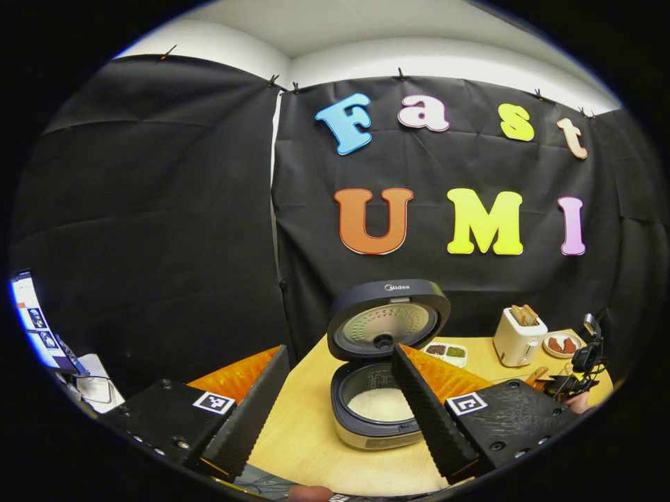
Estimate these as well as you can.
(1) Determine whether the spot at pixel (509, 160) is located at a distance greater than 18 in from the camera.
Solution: yep
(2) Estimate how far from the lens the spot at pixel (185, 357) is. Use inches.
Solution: Close to 21.8 in.
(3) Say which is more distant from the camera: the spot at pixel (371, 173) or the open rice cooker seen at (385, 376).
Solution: The spot at pixel (371, 173), I'd say.
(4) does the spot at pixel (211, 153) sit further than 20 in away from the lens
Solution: yep
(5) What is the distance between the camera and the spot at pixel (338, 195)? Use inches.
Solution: 35.6 in.
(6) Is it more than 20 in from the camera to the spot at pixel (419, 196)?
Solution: yep
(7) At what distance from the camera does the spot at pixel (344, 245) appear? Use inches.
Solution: The depth is 35.7 in.
